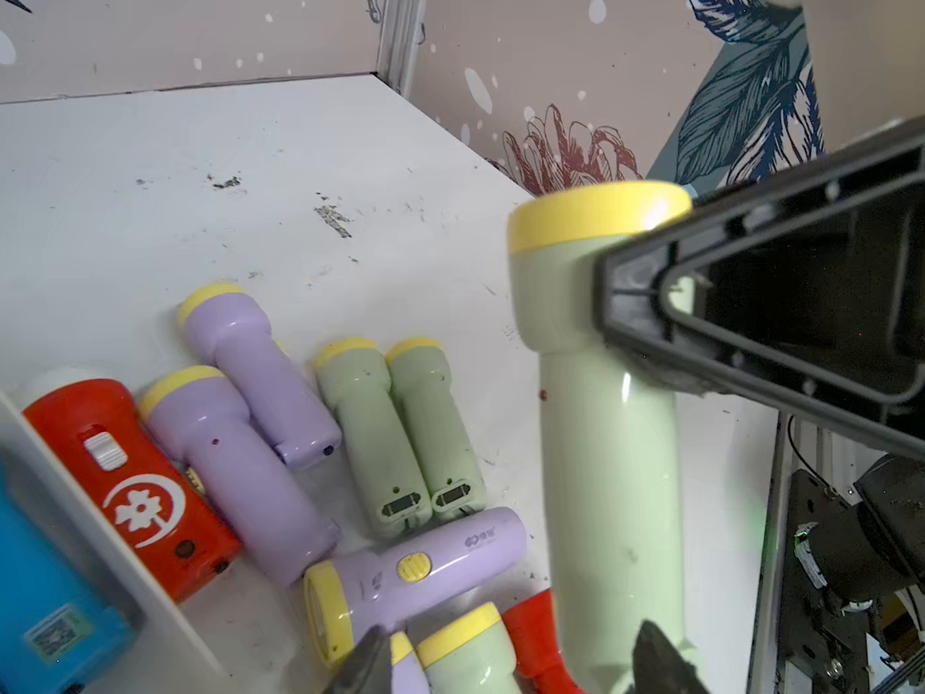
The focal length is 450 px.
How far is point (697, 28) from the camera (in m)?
0.497
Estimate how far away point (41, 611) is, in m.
0.170
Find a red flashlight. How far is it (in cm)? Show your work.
Pixel: (83, 417)
Edge pixels: (52, 372), (214, 576)
Size in pixels = sqrt((214 - 52)^2 + (576 - 372)^2) = 260 px
Physical size: about 11.9 cm
Distance from the camera = focal length * physical size / size in pixels = 450 * 11.9 / 260 = 20.6 cm
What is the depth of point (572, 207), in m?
0.095
